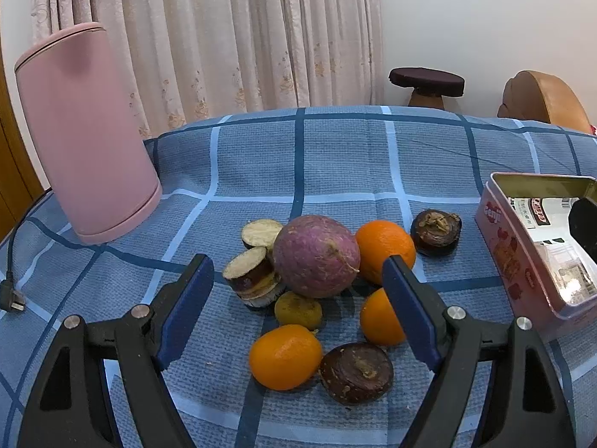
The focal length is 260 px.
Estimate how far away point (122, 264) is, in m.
0.203
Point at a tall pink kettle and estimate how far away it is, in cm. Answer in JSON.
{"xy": [102, 177], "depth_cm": 21.4}
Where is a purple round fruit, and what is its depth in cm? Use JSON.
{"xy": [315, 255], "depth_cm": 13.0}
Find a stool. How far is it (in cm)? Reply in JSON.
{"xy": [432, 85], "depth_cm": 163.4}
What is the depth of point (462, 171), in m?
0.255
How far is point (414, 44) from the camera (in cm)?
199.7
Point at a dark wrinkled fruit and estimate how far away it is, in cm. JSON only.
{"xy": [356, 372], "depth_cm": 10.1}
